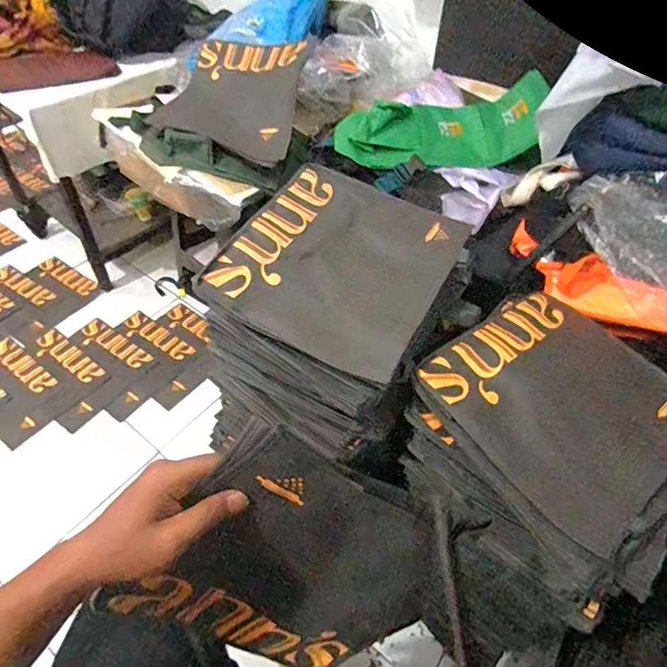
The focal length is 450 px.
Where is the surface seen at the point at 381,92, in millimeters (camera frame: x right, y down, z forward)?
(110, -551, 1018)

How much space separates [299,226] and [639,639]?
85.5 cm

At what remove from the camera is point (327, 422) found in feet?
2.085

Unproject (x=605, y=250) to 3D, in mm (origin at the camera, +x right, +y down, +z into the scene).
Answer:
(381, -116, 625)

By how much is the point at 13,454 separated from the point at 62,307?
1.782 feet

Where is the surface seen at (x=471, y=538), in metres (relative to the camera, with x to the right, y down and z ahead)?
(0.189, 0.280, 0.612)

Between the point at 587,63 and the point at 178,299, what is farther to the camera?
the point at 178,299

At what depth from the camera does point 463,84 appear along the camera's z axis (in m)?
1.059

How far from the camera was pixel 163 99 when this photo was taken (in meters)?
1.039

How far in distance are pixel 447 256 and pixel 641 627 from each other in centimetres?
70.3

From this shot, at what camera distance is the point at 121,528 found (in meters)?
0.320

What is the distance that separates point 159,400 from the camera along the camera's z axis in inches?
51.45

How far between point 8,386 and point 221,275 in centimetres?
115.9

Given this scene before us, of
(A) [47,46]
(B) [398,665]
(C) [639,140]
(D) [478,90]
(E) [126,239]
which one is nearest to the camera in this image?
(C) [639,140]

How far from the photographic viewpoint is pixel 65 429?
1262mm

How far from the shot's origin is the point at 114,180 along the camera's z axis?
65.39 inches

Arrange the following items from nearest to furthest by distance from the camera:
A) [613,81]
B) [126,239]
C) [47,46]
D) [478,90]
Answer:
[613,81]
[478,90]
[47,46]
[126,239]

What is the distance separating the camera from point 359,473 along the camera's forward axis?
647mm

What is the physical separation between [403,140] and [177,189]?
1.563 feet

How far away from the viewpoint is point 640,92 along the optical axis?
2.130 ft

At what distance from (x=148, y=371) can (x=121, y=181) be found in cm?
77.1

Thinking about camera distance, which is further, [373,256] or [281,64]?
[281,64]

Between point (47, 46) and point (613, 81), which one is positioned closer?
point (613, 81)
